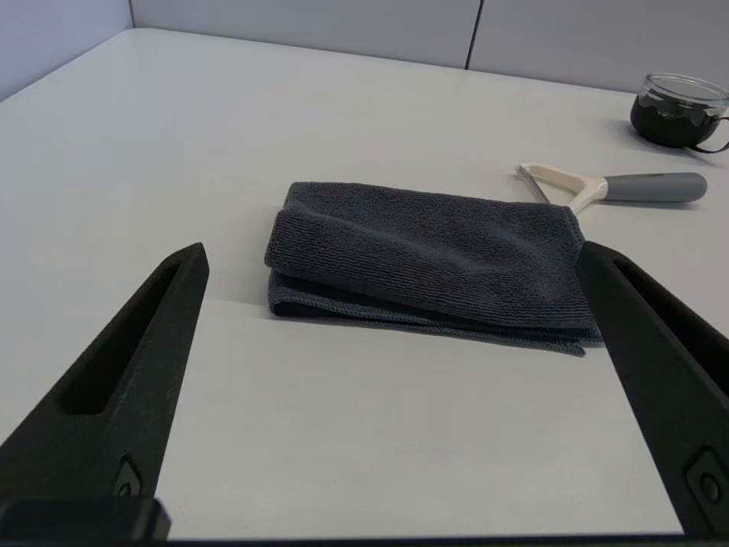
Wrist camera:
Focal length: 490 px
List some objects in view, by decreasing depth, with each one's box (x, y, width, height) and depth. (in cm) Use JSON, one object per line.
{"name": "gray handled peeler", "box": [516, 163, 191, 51], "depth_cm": 36.5}
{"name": "dark gray towel", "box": [265, 182, 335, 173], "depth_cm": 26.1}

